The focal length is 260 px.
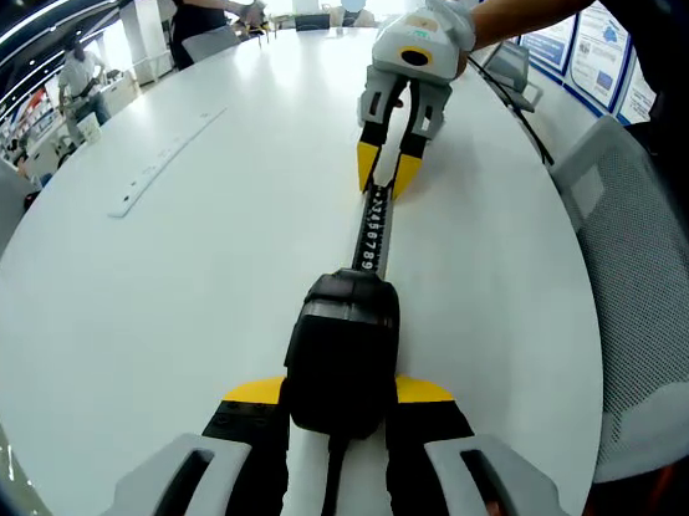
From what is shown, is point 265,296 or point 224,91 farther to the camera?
point 224,91

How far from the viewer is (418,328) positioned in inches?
7.47

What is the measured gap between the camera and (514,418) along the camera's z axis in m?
0.14

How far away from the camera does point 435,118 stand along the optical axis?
0.22 m

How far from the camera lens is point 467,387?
163mm

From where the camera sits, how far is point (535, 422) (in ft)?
0.46

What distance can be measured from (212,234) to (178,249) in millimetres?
41

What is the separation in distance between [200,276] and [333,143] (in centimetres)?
23.5

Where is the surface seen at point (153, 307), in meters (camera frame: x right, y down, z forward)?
(-0.178, 0.047, 0.193)

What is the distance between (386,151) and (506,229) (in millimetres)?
178

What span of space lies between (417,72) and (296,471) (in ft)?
1.07

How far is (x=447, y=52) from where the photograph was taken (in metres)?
0.15

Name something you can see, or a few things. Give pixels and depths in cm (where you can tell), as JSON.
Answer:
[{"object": "mesh chair", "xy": [651, 279]}, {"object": "case", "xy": [341, 352], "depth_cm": 9.0}]

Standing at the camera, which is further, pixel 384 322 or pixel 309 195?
pixel 309 195

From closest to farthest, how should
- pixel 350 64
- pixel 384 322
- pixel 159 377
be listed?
pixel 384 322, pixel 159 377, pixel 350 64

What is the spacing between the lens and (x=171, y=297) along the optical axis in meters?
0.20

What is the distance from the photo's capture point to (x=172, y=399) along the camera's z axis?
0.15 m

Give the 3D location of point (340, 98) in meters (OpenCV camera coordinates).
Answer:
(-0.009, -0.295, 0.422)
